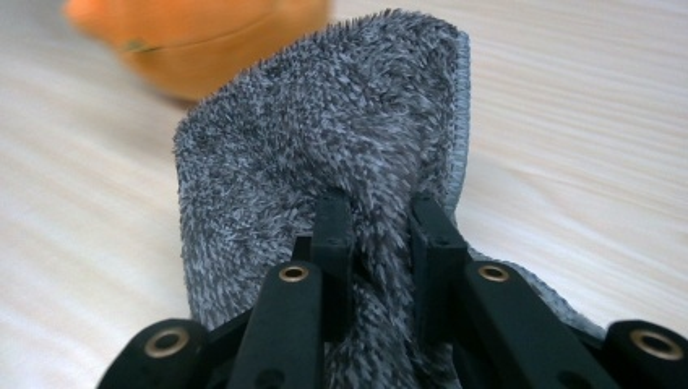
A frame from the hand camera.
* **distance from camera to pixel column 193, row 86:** 20.4 centimeters
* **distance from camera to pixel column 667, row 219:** 18.1 centimeters
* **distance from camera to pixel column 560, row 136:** 21.4 centimeters
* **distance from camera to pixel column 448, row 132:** 12.3 centimeters
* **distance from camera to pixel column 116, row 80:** 26.0 centimeters
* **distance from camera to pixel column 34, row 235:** 18.7 centimeters
